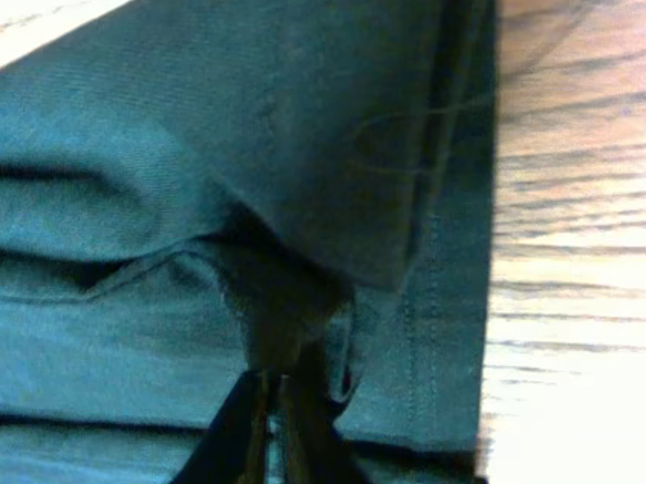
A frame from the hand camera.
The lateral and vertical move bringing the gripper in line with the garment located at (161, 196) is 2 cm left and 3 cm up.
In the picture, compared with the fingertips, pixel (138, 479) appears lower.
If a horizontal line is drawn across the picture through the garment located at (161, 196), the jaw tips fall below it.
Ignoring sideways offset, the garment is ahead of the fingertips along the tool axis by 3 cm.
